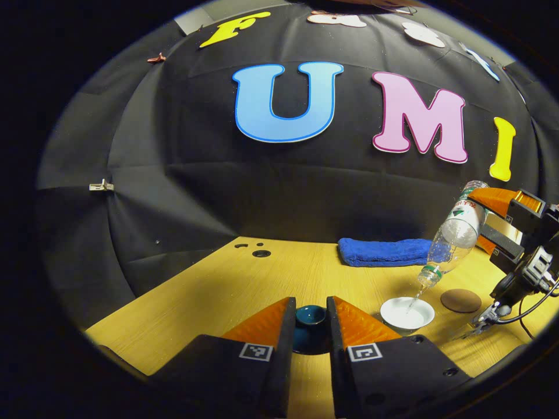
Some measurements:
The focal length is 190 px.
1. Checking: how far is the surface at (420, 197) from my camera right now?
0.426 metres
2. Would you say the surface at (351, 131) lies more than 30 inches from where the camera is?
nope
